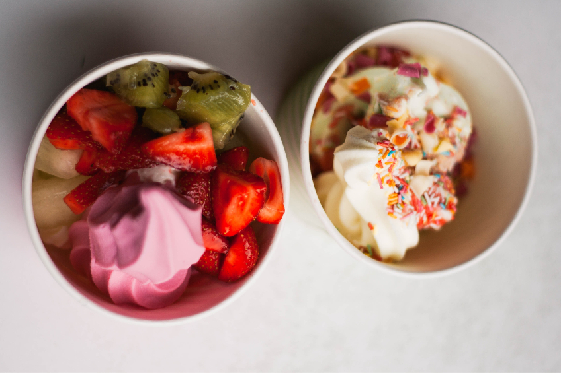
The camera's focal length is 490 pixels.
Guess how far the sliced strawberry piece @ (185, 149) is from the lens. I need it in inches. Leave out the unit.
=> 7.0
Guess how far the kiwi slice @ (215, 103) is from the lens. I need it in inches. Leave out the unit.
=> 6.9
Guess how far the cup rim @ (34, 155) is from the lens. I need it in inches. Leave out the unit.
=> 6.4
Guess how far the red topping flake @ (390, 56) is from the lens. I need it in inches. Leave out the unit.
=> 8.8
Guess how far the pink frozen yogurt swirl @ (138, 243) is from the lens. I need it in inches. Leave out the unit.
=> 6.8
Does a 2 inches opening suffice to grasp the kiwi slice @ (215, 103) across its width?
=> Yep.
